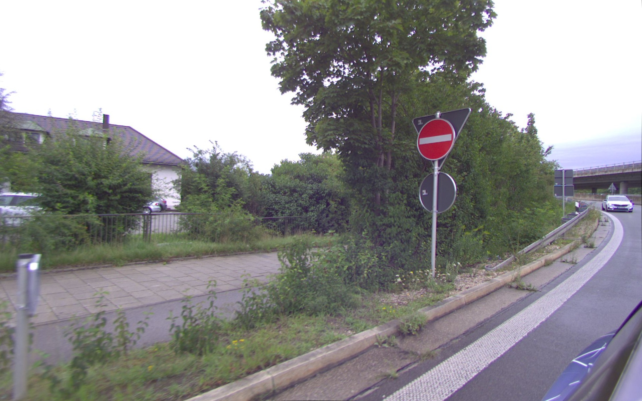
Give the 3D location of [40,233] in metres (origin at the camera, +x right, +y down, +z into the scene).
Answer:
(-5.32, 0.67, 6.39)

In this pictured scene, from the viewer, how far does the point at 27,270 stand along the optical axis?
6.16m

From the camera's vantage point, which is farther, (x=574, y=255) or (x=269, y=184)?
(x=269, y=184)

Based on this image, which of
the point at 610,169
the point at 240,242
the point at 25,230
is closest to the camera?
the point at 25,230

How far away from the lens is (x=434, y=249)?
26.1ft

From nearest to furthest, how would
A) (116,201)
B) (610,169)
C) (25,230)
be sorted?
(25,230) < (116,201) < (610,169)

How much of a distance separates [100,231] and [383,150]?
23.5 feet

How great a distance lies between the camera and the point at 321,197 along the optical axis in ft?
53.8

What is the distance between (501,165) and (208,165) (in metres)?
10.2

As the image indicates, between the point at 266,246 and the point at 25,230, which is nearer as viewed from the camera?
the point at 25,230

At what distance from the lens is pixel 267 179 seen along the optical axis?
51.2 ft

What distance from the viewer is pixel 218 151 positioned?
42.3 ft

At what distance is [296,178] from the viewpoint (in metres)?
16.8

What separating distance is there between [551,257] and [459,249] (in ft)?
8.59

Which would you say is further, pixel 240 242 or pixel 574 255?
pixel 240 242

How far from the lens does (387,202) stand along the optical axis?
6.53 metres

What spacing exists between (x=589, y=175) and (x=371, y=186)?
91.5 meters

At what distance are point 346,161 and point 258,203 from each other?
7934mm

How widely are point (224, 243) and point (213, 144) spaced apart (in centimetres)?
402

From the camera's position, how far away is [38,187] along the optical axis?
7508 mm

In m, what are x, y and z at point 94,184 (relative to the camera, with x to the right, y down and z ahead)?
(-5.55, -0.29, 8.30)

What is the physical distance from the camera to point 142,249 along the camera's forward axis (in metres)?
8.15

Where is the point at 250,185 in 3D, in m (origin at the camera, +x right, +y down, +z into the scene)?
(-2.76, -0.44, 13.81)
